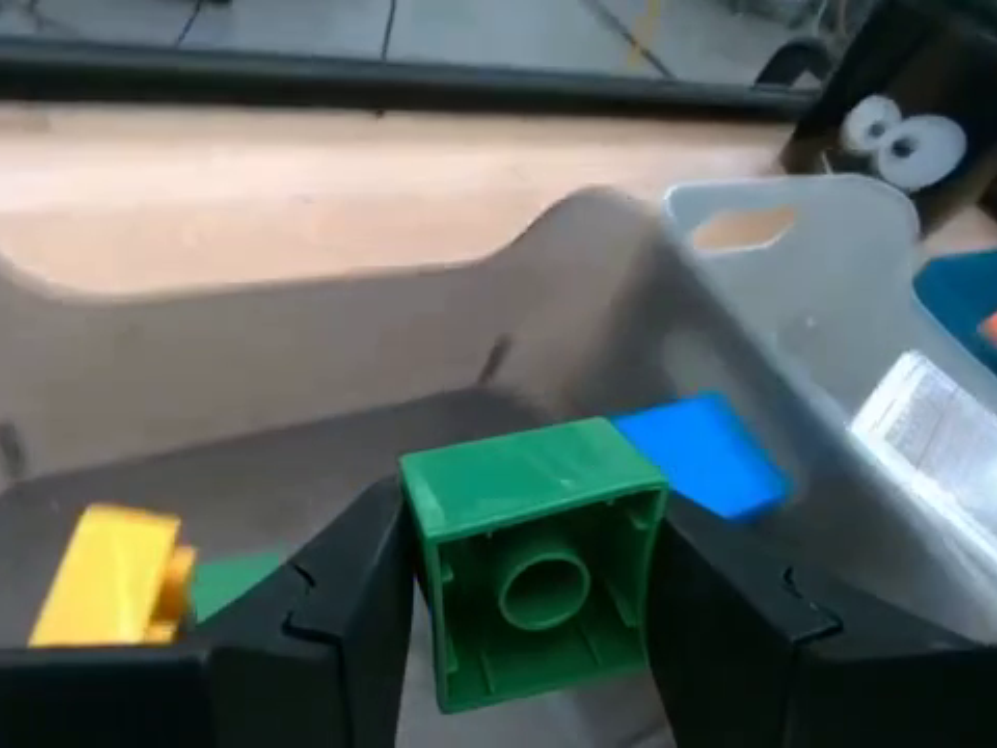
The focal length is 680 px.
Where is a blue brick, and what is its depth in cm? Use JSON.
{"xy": [707, 456], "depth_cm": 16.4}
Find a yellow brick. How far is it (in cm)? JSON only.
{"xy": [113, 576], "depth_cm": 13.8}
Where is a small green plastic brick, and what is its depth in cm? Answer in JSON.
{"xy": [532, 559], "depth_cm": 9.3}
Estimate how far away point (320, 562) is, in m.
0.075
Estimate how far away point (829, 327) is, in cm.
29.1
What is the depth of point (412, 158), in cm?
32.5
